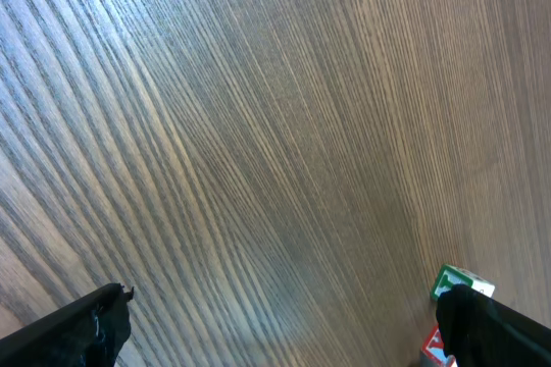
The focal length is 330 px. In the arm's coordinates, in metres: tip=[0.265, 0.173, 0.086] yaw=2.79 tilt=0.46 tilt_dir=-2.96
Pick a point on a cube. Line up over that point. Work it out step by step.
Cube: at (454, 275)
Where the gripper would land: (217, 206)
Offset right in the image ≈ 0.185 m
Offset up in the image ≈ -0.076 m
Image right, in the arm's axes = (cos(yaw), sin(yaw)) = (cos(2.79), sin(2.79)) = (-0.939, 0.344)
Image up, in the arm's axes = (-sin(yaw), cos(yaw)) = (-0.344, -0.939)
Move = offset right * image right + offset up * image up = 0.185 * (-0.939, 0.344) + (-0.076) * (-0.344, -0.939) = (-0.148, 0.135) m
New position = tip + move = (0.265, 0.173) + (-0.148, 0.135) = (0.117, 0.308) m
Length of the move = sqrt((-0.148)^2 + 0.135^2) = 0.200 m
Already lined up (within 0.02 m)? 0.200 >= 0.02, so no
